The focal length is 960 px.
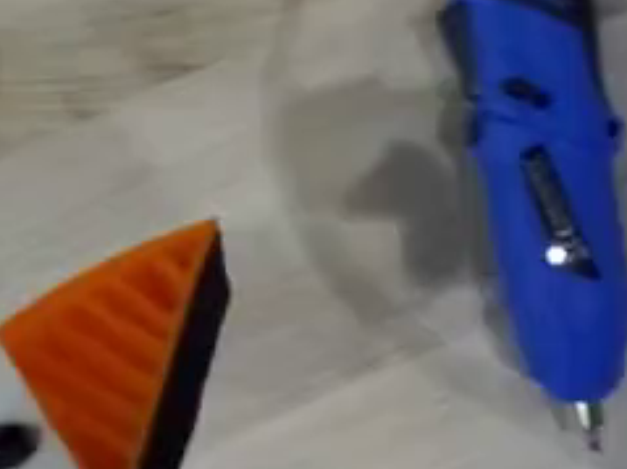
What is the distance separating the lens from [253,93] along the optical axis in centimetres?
37.0

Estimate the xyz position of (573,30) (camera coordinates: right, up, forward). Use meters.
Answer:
(0.088, 0.070, 0.317)

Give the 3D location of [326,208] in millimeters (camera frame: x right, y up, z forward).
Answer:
(6, 10, 374)

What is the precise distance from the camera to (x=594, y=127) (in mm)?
321

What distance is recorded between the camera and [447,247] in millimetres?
371

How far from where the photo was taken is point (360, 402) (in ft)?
1.27

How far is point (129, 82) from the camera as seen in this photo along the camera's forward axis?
374mm

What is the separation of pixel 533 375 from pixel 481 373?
0.121ft

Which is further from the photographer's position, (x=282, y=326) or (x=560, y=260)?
(x=282, y=326)

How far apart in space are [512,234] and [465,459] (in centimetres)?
10.7

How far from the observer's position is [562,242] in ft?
1.06

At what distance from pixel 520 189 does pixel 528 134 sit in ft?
0.06

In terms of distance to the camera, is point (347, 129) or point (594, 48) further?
point (347, 129)

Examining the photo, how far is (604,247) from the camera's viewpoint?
0.32 meters

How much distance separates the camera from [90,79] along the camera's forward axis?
0.38m

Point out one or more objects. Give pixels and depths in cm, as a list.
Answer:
- screwdriver (525,132): 32.1 cm

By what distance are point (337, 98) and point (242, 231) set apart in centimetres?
6.4

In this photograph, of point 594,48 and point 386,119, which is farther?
point 386,119
